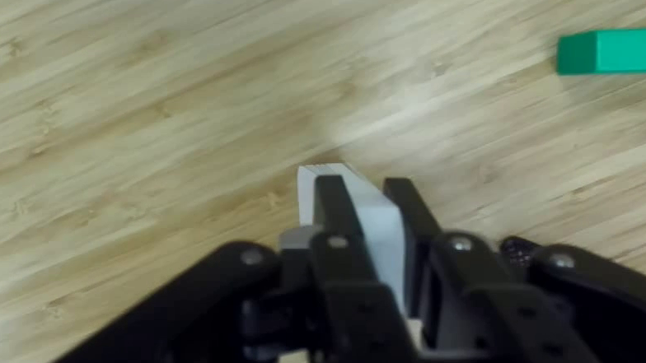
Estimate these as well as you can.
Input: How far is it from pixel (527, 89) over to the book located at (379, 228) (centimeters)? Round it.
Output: 12 cm.
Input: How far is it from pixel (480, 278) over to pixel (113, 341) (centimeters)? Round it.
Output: 7 cm.
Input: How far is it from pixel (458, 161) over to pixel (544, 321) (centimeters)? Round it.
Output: 15 cm.
